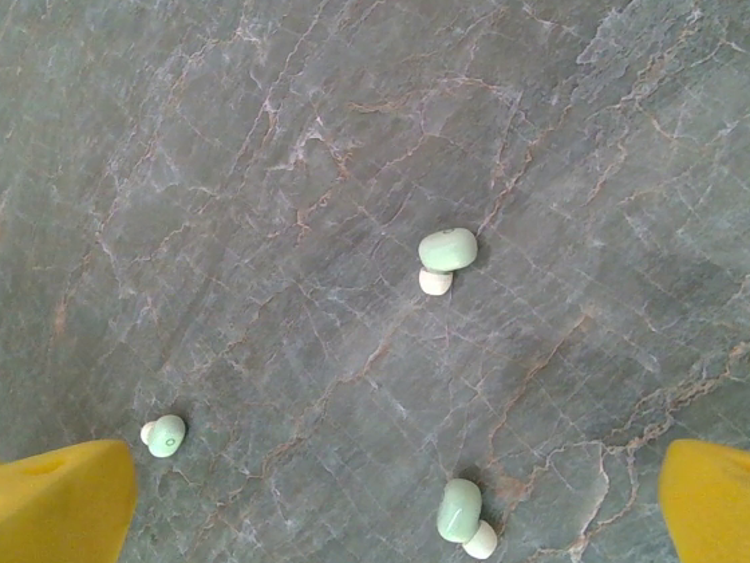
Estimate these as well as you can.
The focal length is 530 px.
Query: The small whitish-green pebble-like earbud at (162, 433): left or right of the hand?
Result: Left
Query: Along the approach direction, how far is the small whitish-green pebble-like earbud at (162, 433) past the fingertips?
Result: 12cm
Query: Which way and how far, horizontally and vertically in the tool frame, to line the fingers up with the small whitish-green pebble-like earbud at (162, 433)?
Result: 11cm left / 11cm down
